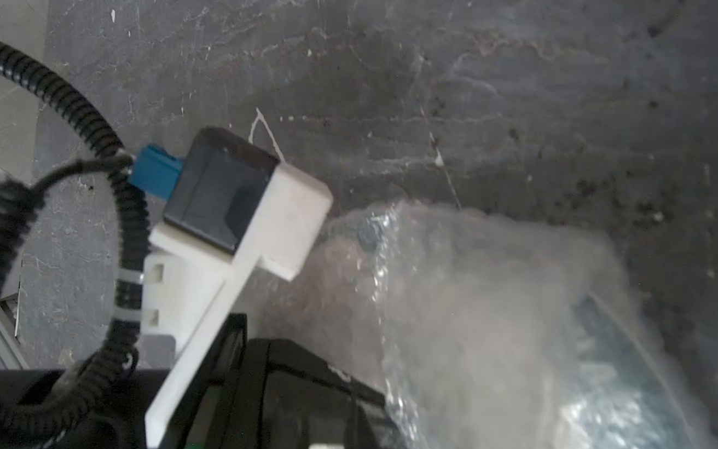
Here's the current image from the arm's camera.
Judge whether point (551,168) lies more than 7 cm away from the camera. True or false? True
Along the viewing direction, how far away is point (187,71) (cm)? 25
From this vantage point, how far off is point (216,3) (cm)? 24
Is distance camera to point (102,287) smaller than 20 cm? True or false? False
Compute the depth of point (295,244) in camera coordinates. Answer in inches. 4
